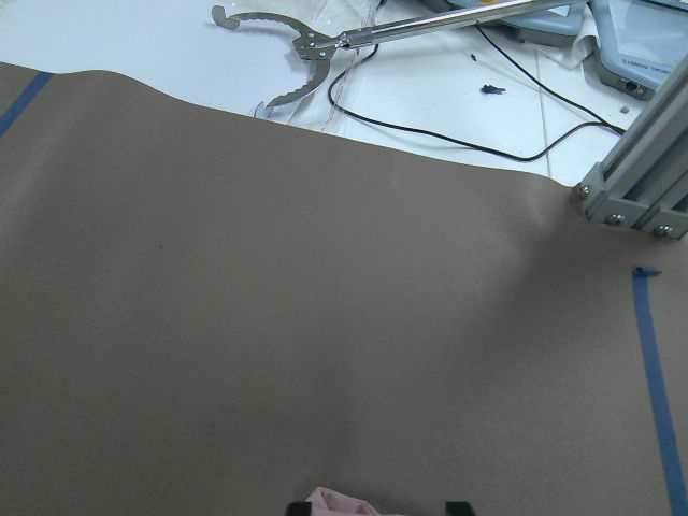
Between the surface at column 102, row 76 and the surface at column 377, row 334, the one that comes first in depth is the surface at column 377, row 334.
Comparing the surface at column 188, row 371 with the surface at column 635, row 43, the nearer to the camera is the surface at column 188, row 371.
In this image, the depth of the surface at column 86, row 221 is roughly 0.272 metres.
